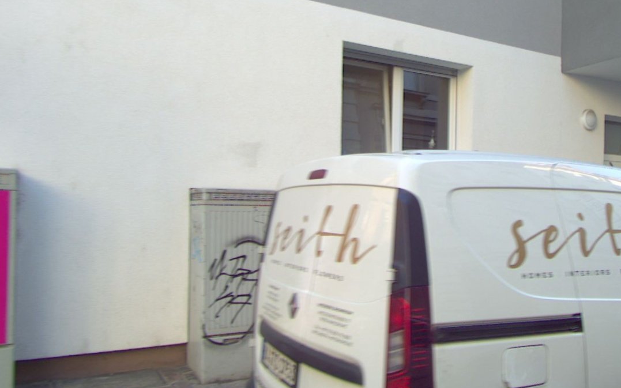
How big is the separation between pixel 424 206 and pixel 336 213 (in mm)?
441

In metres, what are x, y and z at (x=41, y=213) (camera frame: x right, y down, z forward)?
(-2.11, 0.15, 4.72)

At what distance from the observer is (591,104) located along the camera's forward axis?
7.64 metres

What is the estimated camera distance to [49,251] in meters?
4.74

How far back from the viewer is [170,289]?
5128 mm

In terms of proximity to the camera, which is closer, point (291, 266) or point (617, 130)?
point (291, 266)

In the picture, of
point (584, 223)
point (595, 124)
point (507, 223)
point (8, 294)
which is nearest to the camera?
point (507, 223)

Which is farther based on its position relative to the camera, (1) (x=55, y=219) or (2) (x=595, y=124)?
(2) (x=595, y=124)

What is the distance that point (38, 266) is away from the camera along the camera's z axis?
4.71m

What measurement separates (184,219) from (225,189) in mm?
541

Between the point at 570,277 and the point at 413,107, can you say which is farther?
the point at 413,107

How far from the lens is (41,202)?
15.5 feet

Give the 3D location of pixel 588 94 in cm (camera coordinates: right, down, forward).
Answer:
(387, -132, 758)

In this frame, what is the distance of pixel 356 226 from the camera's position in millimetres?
2346

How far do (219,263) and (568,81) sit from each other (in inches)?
213

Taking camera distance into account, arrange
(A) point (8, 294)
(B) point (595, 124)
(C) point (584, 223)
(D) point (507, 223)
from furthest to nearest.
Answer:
(B) point (595, 124) > (A) point (8, 294) > (C) point (584, 223) > (D) point (507, 223)

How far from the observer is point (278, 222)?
119 inches

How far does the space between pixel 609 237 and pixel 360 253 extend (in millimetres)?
1266

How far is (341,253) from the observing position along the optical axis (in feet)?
7.71

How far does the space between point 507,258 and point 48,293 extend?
380 cm

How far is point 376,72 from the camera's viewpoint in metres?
6.57

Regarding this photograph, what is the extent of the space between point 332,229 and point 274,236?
24.3 inches

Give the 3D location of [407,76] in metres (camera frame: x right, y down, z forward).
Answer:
(1.56, -1.78, 8.95)
